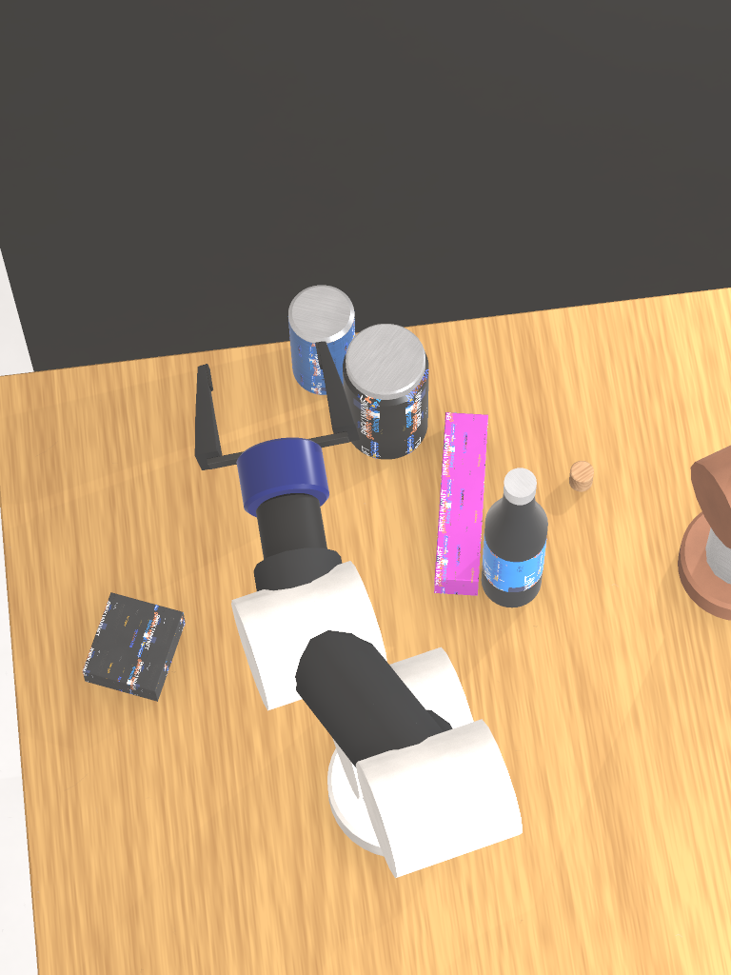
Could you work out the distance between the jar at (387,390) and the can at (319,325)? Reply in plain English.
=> A string stretched from the jar at (387,390) to the can at (319,325) would measure 0.11 metres.
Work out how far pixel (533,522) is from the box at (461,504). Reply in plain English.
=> The direct distance between pixel (533,522) and the box at (461,504) works out to 0.17 metres.
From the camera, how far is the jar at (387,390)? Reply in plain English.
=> From the lens, the jar at (387,390) is about 2.62 metres away.
